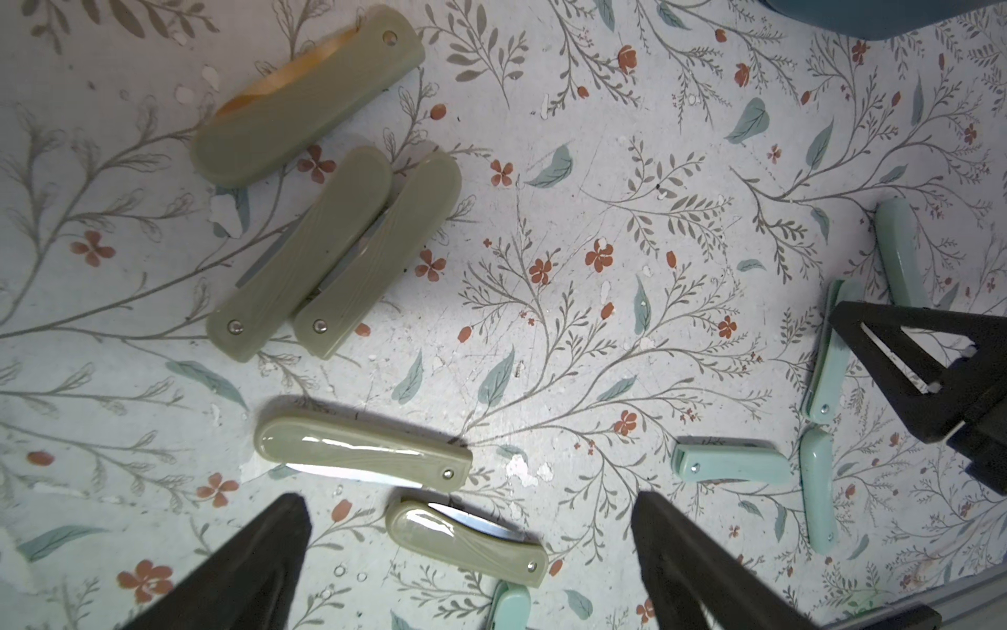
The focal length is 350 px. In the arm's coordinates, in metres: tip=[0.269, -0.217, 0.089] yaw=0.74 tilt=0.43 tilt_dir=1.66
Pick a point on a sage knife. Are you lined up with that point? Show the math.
Sage knife: at (467, 541)
Where the gripper would land: (434, 397)
Offset right in the picture ≈ 0.014 m
Offset up in the picture ≈ -0.072 m
Picture right, in the arm's axes = (cos(yaw), sin(yaw)) = (cos(0.74), sin(0.74)) = (0.738, 0.674)
Picture up, in the arm's axes = (-sin(yaw), cos(yaw)) = (-0.674, 0.738)
Move = offset right * picture right + offset up * picture up = 0.014 * (0.738, 0.674) + (-0.072) * (-0.674, 0.738) = (0.059, -0.044) m
Goal = tip + move = (0.269, -0.217) + (0.059, -0.044) = (0.328, -0.261) m
Length of the move = sqrt(0.059^2 + (-0.044)^2) = 0.074 m
Lined up (within 0.02 m)? 0.074 >= 0.02, so no
